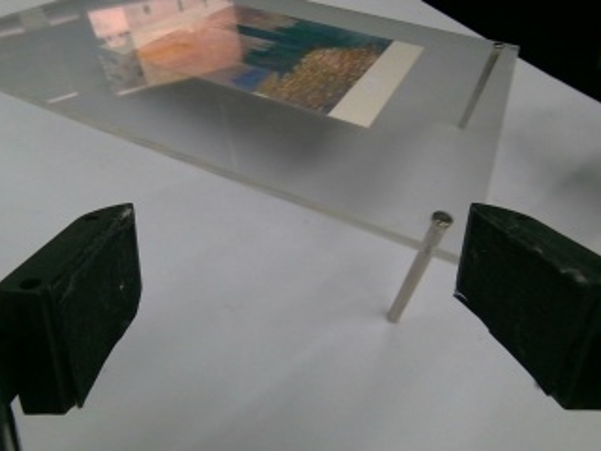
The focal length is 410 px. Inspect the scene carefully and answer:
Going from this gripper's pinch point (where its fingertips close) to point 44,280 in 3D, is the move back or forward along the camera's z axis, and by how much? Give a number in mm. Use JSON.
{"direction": "back", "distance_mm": 48}

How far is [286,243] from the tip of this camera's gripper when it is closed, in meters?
0.110

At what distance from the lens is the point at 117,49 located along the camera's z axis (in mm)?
290

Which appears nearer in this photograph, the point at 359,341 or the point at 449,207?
the point at 359,341

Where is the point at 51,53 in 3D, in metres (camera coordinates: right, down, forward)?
(-0.174, -0.121, 0.273)

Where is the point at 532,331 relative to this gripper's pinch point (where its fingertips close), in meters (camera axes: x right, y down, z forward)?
(0.042, 0.019, -0.030)

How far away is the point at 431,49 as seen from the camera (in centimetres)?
29.6

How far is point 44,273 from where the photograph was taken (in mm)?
66

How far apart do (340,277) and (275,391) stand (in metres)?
0.071

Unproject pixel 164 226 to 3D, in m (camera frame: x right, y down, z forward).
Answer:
(-0.070, 0.000, 0.206)

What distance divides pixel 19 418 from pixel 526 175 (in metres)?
0.357

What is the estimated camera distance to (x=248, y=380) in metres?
0.167

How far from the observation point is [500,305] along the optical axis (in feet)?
0.293

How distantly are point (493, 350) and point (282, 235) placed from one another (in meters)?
0.122

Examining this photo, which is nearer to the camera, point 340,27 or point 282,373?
point 282,373

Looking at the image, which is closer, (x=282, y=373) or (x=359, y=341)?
(x=282, y=373)

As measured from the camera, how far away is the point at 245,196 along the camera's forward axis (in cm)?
23.6

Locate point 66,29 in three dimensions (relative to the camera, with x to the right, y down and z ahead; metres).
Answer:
(-0.179, -0.150, 0.298)

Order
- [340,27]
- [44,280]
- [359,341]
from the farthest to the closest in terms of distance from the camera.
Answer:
[340,27], [359,341], [44,280]

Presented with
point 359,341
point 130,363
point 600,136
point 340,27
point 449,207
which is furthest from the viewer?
point 600,136

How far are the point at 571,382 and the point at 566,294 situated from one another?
0.016 meters

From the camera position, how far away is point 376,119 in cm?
21.6

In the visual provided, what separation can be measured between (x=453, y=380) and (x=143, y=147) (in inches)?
8.20

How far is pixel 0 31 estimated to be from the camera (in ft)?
0.904

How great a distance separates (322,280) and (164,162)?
0.115 metres

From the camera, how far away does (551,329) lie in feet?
0.254

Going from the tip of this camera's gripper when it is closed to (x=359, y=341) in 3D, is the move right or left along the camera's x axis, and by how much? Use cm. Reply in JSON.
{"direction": "right", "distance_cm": 2.5}
